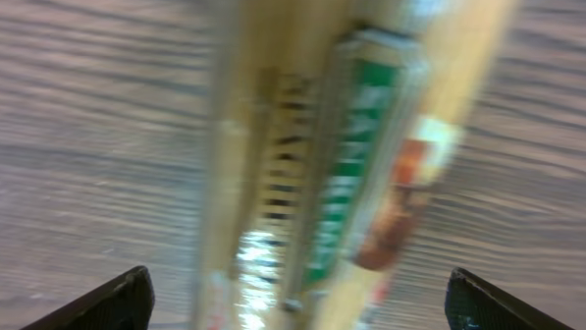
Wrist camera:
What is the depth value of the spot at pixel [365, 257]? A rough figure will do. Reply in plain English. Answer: Estimated at 0.15m.
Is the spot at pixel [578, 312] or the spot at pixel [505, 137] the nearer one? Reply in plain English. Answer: The spot at pixel [505, 137] is closer to the camera.
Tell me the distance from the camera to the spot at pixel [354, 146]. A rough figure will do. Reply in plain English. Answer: It's roughly 0.13m from the lens.
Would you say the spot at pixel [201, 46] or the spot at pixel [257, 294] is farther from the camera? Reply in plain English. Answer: That would be the spot at pixel [257, 294].
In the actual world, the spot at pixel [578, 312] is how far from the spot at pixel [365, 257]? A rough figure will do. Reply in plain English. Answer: 0.12m or so.
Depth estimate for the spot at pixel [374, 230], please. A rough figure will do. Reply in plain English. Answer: The camera is 0.14m from the spot at pixel [374, 230].
